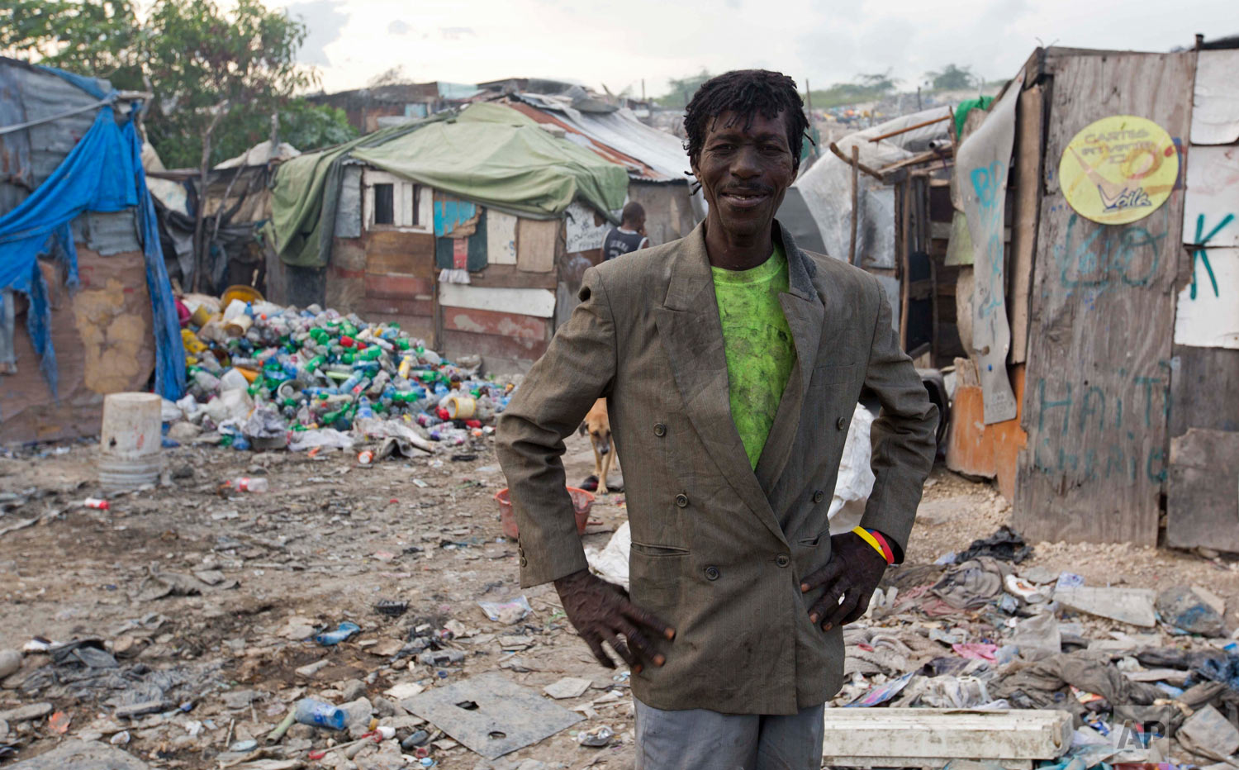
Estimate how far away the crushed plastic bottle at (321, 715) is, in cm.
370.3
